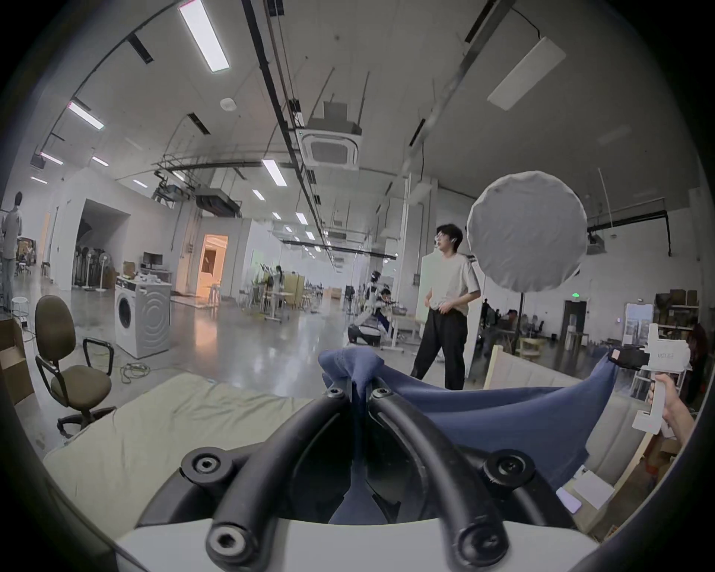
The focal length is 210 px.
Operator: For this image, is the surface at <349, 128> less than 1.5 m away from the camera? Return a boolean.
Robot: False
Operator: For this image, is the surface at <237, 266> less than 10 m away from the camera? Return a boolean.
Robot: True
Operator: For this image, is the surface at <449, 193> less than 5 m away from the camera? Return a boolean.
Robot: False
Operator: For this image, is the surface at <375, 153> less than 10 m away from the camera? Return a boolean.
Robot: True
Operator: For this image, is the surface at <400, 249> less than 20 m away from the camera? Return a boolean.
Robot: True
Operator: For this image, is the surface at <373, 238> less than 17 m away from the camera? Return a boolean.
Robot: True
